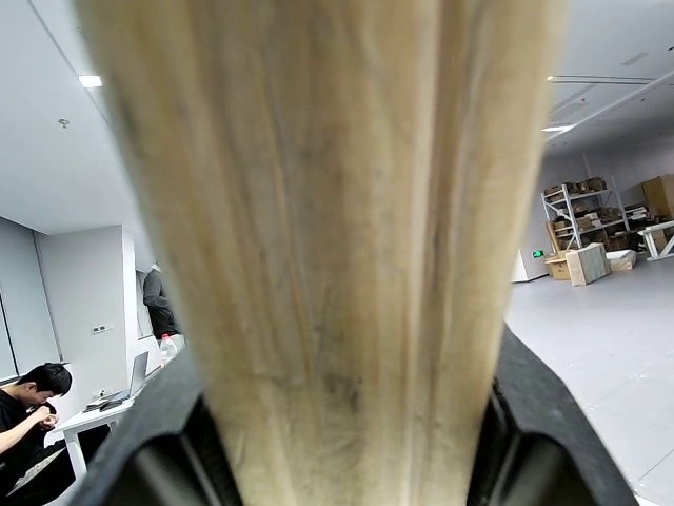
farther from camera: the spot at pixel column 408, row 441 or the spot at pixel column 314, row 32?
[a] the spot at pixel column 314, row 32 [b] the spot at pixel column 408, row 441
b
What is the distance between the camera and the spot at pixel column 445, row 112?
[a] 2 centimetres [b] 4 centimetres [c] 1 centimetre
b
i need the depth for the spot at pixel column 280, row 385
[a] 6 centimetres [b] 10 centimetres [c] 17 centimetres
a
nearer the camera? the spot at pixel column 240, row 113 or the spot at pixel column 145, row 391
[a] the spot at pixel column 145, row 391 [b] the spot at pixel column 240, row 113
b
i need the depth for the spot at pixel column 223, row 304
[a] 3 centimetres [b] 5 centimetres
b
I need the actual distance from the spot at pixel column 445, row 112 to the spot at pixel column 240, row 113, not the on-screen one. Roughly is fine.
3 centimetres
